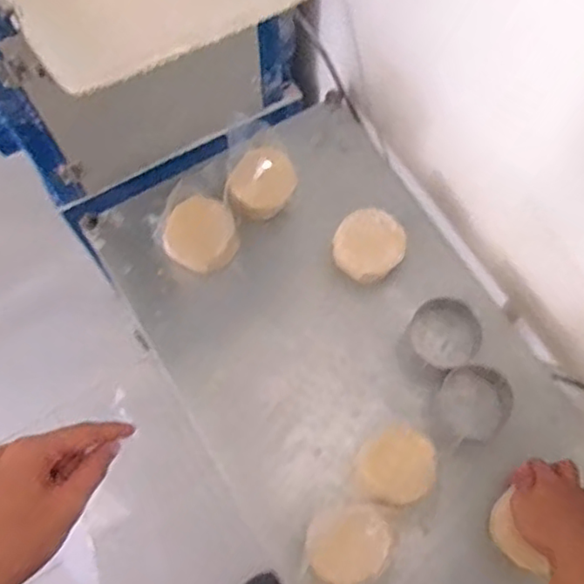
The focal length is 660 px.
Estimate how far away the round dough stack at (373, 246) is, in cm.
81.3
